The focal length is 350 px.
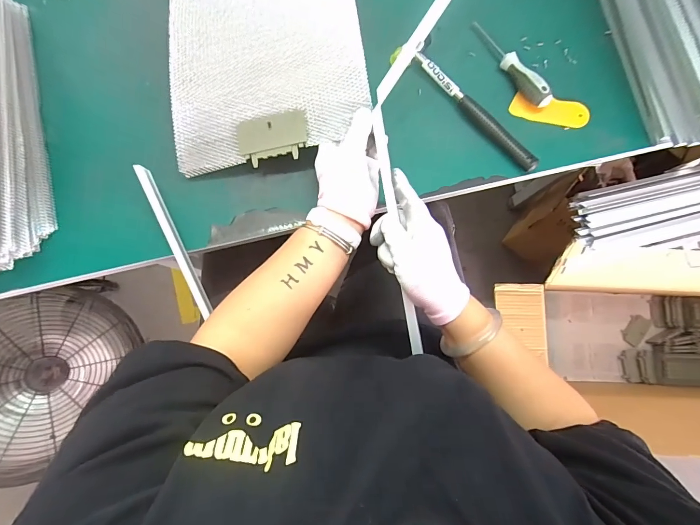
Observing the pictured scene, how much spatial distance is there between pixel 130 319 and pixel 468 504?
108.8 cm

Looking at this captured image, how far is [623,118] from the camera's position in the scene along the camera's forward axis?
503mm

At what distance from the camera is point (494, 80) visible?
1.642ft

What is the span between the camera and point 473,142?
1.581 feet

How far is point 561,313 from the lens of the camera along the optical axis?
1.010 m

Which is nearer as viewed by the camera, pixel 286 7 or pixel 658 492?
pixel 658 492

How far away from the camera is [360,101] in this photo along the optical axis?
413mm

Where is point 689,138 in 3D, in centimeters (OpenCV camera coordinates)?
(42.0, -15.3, 43.8)

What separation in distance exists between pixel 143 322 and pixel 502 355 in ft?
3.359

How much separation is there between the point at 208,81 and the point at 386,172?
10.22 inches

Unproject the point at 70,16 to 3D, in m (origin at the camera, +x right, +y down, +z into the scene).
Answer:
(-0.393, -0.346, 0.497)

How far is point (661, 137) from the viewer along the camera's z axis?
0.469 meters

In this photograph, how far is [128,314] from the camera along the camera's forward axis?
1053 millimetres

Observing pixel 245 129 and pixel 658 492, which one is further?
pixel 245 129

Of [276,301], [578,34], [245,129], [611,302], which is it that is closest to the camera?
[276,301]

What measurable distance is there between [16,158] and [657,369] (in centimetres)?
140.4

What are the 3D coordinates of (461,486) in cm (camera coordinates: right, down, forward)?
(7.3, 14.6, 23.1)

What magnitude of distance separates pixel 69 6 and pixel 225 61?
0.853ft

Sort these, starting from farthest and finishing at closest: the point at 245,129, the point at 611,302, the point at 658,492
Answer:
1. the point at 611,302
2. the point at 245,129
3. the point at 658,492

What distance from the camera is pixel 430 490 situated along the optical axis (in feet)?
0.751

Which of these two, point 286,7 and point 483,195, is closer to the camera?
point 286,7

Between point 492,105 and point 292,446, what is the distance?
1.631ft

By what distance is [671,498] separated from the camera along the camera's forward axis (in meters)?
0.227
